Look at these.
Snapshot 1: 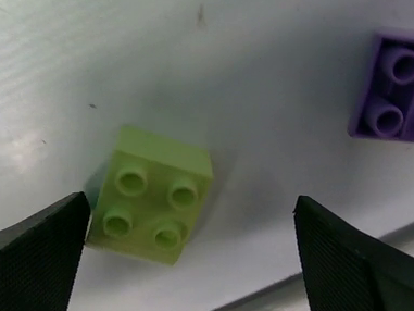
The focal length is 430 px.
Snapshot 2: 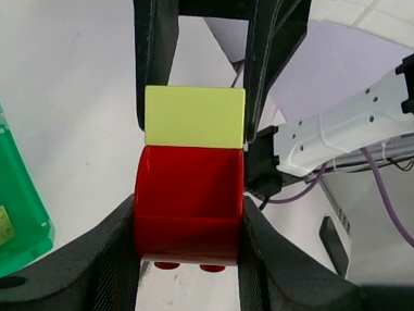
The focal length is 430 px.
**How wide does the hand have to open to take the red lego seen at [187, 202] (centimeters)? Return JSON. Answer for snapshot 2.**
{"result_cm": 3.1}

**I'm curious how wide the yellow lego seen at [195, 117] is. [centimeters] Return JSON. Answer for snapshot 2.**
{"result_cm": 1.8}

